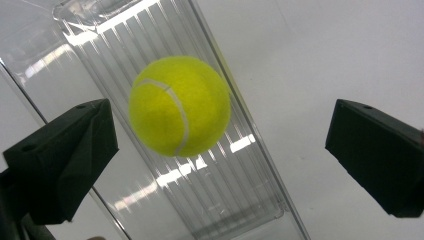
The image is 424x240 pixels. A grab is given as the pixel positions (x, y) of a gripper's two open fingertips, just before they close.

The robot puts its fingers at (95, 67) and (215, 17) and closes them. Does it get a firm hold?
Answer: No

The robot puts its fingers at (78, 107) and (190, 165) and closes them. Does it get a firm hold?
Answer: No

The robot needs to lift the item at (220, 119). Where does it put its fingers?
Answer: [[125, 70], [235, 136]]

